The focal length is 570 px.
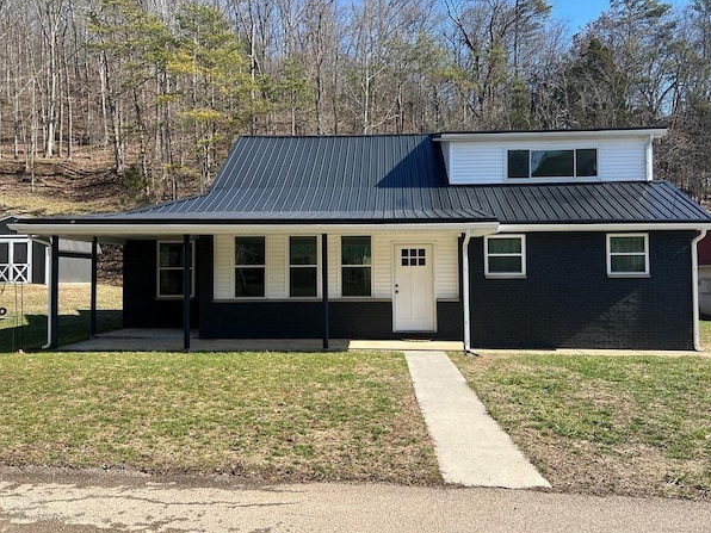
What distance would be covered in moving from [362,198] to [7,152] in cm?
3749

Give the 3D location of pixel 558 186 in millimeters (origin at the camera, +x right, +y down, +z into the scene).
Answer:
(4985, -1959, 13923)

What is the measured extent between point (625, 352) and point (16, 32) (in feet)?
152

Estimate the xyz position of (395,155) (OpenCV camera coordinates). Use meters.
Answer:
(1.10, -3.05, 15.68)

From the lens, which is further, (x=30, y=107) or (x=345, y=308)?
(x=30, y=107)

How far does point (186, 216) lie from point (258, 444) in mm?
6600

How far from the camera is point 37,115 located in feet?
136

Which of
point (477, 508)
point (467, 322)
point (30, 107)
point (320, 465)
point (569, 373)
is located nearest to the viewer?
point (477, 508)

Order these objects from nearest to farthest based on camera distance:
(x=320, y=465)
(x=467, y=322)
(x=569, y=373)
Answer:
(x=320, y=465)
(x=569, y=373)
(x=467, y=322)

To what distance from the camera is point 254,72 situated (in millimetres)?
31176

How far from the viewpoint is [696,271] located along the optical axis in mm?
11988

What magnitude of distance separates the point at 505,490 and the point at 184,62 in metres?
27.3

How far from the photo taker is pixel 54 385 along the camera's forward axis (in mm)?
7743

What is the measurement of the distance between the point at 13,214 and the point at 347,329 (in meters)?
25.7

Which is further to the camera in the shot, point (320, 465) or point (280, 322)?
point (280, 322)

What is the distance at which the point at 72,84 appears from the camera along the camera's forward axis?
4504cm

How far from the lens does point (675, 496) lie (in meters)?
4.41

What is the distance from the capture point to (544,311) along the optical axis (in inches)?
476

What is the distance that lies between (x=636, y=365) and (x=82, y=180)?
3551 centimetres

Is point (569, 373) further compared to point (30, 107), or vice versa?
point (30, 107)

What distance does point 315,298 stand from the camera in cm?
1259

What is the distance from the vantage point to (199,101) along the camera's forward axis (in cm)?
2945

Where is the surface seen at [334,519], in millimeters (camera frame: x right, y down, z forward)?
(-146, 1766, 3995)
